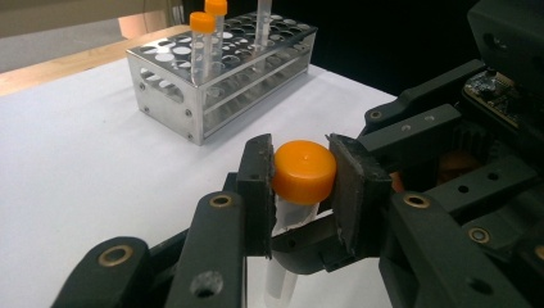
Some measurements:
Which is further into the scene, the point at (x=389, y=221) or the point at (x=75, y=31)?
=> the point at (x=75, y=31)
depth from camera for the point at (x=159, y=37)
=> roughly 53.1 centimeters
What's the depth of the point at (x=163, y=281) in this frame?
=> roughly 6.3 centimeters
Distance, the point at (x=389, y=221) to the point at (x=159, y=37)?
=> roughly 57.3 centimeters
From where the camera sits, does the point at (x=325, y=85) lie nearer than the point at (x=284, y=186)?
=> no
